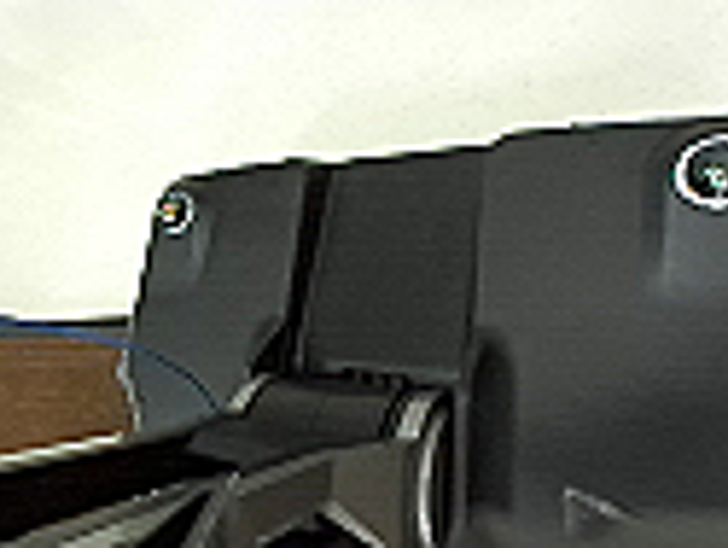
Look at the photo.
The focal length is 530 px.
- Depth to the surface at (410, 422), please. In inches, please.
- 14.7 in
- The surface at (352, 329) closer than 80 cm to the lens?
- yes
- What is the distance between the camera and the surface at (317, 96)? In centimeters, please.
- 90.2 cm
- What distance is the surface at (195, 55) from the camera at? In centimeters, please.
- 104.6 cm
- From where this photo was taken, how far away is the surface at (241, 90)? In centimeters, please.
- 97.6 cm
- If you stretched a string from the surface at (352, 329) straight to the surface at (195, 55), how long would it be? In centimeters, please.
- 78.5 cm
